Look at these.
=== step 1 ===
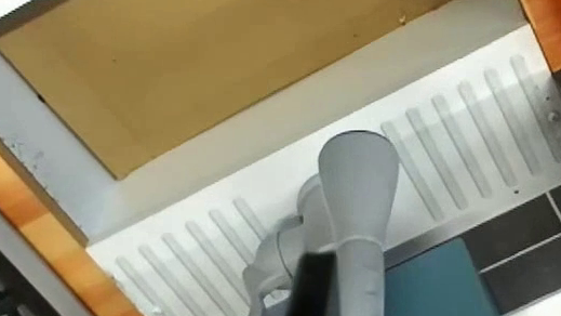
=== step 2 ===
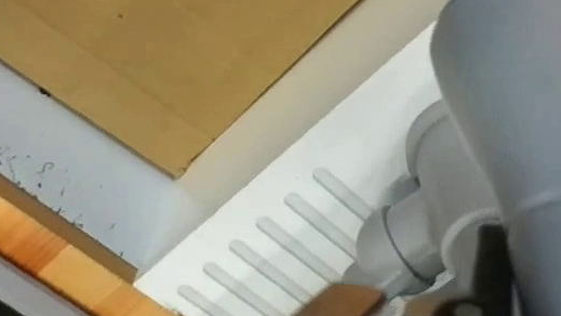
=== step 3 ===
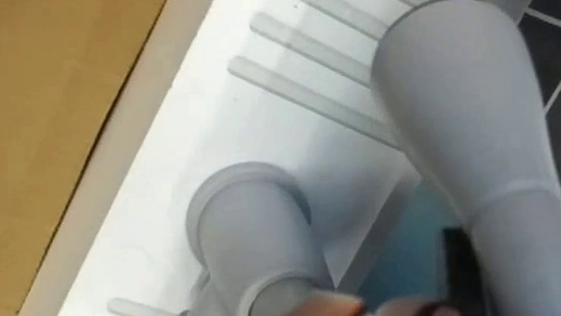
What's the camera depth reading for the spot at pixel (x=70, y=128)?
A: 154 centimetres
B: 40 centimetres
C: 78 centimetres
B

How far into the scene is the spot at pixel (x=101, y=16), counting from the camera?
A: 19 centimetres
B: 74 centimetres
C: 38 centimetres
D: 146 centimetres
C

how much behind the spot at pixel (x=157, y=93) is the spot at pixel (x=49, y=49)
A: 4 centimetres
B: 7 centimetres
B

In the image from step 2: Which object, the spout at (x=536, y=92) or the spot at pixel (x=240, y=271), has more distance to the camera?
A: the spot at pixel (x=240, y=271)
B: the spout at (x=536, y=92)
A

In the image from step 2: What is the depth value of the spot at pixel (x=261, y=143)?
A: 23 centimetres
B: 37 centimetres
B

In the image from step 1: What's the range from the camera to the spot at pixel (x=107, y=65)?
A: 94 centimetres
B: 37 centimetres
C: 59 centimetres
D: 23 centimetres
C

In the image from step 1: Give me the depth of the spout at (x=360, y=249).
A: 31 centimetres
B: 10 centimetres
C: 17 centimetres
A

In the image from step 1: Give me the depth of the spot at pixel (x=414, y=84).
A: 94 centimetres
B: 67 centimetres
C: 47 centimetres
C

